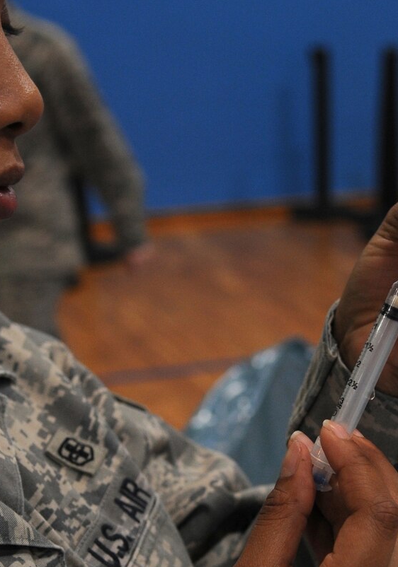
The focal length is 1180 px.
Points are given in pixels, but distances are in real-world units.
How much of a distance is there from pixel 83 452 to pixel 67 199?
8.16 ft

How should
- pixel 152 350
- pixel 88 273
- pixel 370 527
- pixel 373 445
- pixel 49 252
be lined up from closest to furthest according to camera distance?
1. pixel 370 527
2. pixel 373 445
3. pixel 49 252
4. pixel 152 350
5. pixel 88 273

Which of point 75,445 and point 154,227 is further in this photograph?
point 154,227

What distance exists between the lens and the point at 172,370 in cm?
410

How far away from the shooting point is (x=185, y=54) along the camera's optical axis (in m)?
6.35

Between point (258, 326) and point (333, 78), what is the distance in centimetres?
248

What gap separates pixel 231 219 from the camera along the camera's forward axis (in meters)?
6.54

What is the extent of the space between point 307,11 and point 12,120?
602 centimetres

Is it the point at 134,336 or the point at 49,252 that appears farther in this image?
the point at 134,336

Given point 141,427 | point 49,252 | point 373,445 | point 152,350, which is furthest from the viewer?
point 152,350

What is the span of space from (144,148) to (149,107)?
0.21 meters

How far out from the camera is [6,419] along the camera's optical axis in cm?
81

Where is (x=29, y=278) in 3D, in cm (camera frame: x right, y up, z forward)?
(-44, 1, 309)

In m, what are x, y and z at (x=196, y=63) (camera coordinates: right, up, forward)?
(-0.01, 1.14, 6.37)

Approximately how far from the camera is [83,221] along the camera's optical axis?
577 cm

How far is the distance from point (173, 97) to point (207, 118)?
22cm

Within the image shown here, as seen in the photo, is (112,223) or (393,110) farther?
(393,110)

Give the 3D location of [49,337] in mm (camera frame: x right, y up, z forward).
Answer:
(-119, -44, 951)

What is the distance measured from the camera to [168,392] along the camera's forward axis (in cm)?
386

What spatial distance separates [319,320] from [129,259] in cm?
130

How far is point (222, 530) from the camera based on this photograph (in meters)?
0.92

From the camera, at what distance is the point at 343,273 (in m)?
5.28

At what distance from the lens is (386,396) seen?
33.0 inches
